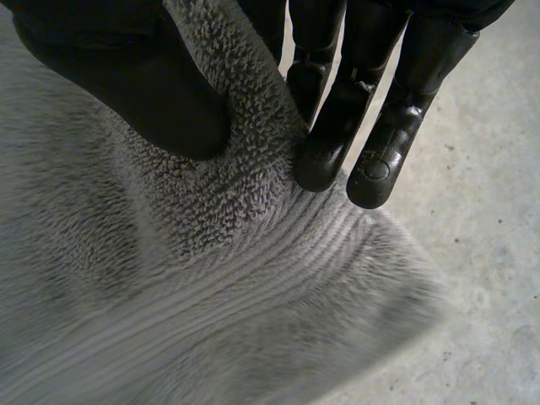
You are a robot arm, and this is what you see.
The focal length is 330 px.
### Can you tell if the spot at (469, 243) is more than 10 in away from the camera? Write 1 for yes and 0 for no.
1

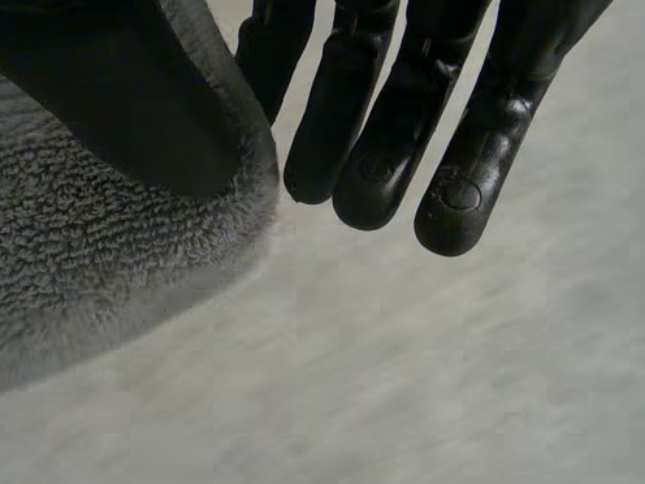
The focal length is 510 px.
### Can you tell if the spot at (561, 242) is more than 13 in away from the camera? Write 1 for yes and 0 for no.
1

